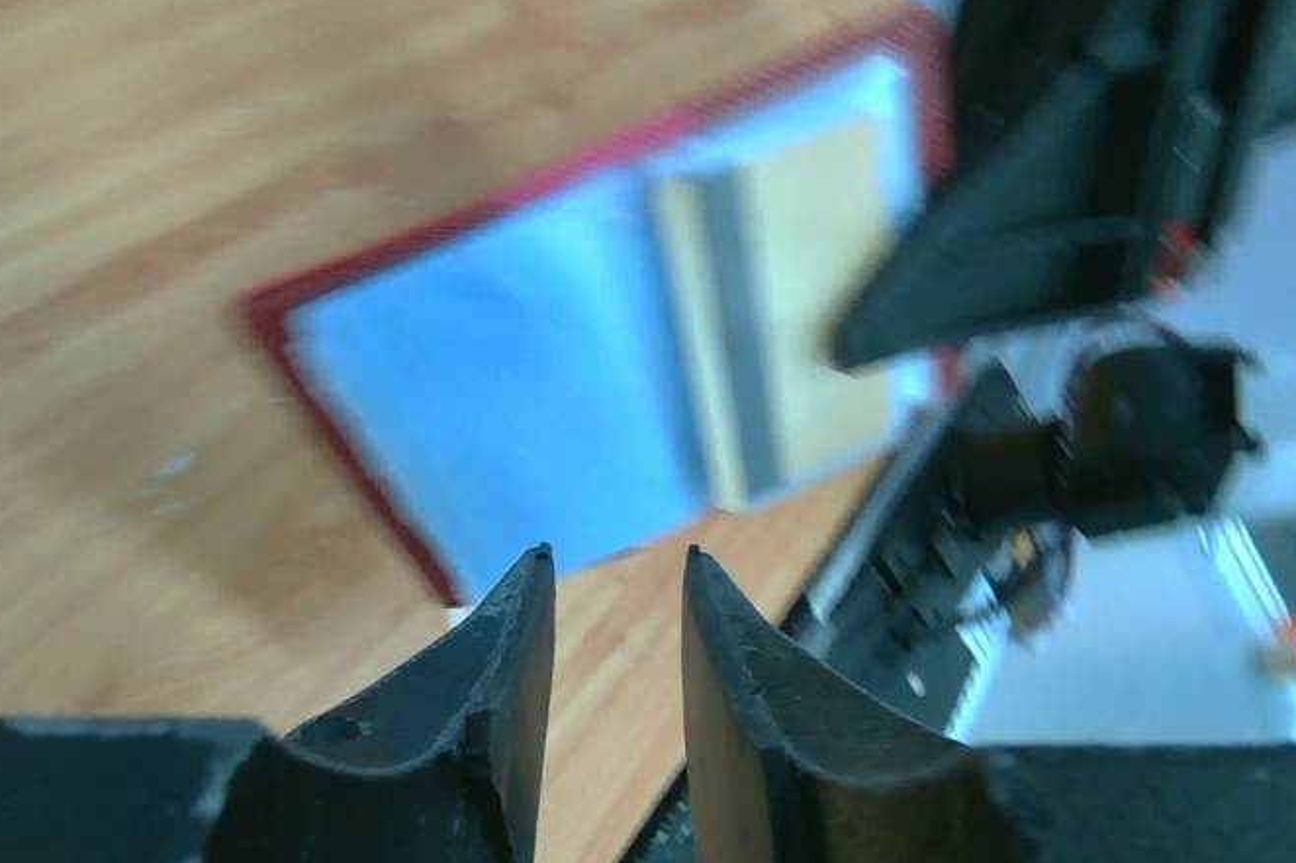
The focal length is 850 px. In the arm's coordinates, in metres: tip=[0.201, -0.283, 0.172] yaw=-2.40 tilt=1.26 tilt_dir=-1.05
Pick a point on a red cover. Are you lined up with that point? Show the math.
Red cover: at (909, 34)
Spot straight below the gripper: (343, 640)
Gap right in the picture ≈ 0.045 m
Gap up in the picture ≈ 0.113 m
Picture right, in the arm's axes = (cos(yaw), sin(yaw)) = (cos(-2.40), sin(-2.40)) = (-0.737, -0.675)
Picture up, in the arm's axes = (-sin(yaw), cos(yaw)) = (0.675, -0.737)
Move = gap right × picture right + gap up × picture up = 0.045 × (-0.737, -0.675) + 0.113 × (0.675, -0.737) = (0.043, -0.114) m
Goal = tip + move = (0.201, -0.283) + (0.043, -0.114) = (0.244, -0.397) m
Distance to move = √(0.043² + (-0.114)²) = 0.122 m
Lined up (within 0.02 m)? 0.122 ≥ 0.02, so no
